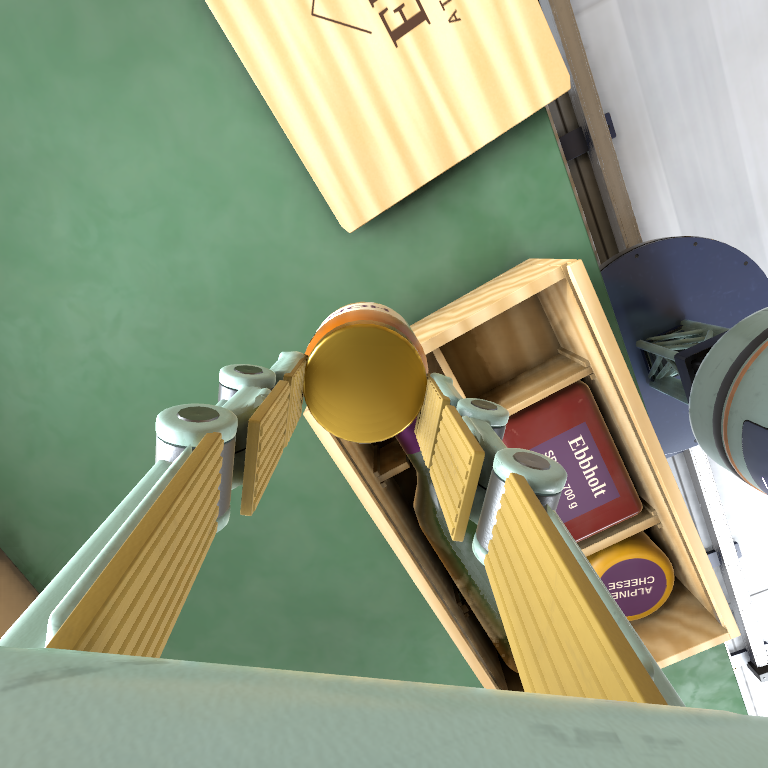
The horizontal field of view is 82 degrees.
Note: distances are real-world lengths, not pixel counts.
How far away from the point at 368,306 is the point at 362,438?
7.3 cm

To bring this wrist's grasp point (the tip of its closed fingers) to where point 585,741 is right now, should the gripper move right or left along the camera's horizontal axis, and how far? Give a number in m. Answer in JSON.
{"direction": "right", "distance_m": 0.022}

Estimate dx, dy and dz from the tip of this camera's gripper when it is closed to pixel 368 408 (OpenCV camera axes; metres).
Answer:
(0.002, 0.000, 0.014)

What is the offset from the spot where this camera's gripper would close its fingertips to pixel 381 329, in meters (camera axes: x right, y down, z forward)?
(0.008, -0.037, 0.004)

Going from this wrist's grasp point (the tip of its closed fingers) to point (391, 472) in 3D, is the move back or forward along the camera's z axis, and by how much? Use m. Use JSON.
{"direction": "forward", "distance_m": 0.177}

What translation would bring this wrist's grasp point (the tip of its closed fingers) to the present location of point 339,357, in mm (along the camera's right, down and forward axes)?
(-11, -24, 7)

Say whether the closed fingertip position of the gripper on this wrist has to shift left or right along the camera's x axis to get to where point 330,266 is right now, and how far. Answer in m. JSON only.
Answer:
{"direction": "left", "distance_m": 0.037}

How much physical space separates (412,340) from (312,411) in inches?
2.39

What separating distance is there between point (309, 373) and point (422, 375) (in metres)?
0.053

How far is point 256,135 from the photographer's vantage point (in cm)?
35.9

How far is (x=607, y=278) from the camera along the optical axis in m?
0.924

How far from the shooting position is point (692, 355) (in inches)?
29.97

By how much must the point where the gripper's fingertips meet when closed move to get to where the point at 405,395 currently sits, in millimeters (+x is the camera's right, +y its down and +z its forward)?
(20, -6, 13)

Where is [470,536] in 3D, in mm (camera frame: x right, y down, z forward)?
(72, 127, 367)

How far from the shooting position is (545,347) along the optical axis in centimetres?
40.5

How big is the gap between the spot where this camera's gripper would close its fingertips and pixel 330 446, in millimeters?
132

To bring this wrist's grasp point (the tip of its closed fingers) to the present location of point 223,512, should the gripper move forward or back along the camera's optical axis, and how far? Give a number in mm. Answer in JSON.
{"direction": "back", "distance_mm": 72}

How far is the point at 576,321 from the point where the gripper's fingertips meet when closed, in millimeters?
211

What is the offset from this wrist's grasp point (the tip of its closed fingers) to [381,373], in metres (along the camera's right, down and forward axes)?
(0.008, -0.017, 0.010)

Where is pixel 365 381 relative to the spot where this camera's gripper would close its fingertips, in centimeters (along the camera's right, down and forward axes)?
(0.1, -1.3, 1.0)
